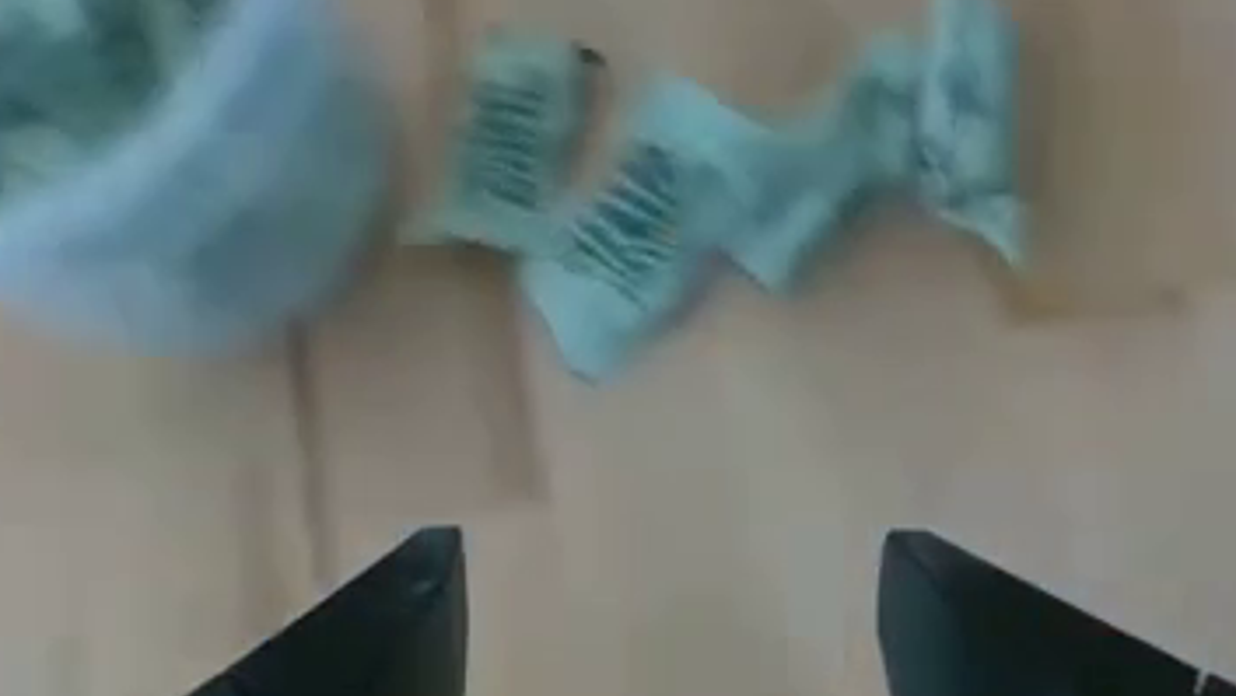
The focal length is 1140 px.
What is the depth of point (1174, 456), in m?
0.197
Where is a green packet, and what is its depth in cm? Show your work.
Pixel: (530, 103)
Endpoints: (455, 132), (567, 161)
Apparent span = √((567 − 455)² + (161 − 132)²) = 116 px
True span ≈ 2.4 cm
Distance from the camera = focal length × true span ÷ apparent span = 1140 × 2.4 ÷ 116 = 23.6 cm
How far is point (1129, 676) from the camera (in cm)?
7.4
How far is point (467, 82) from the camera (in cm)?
24.2
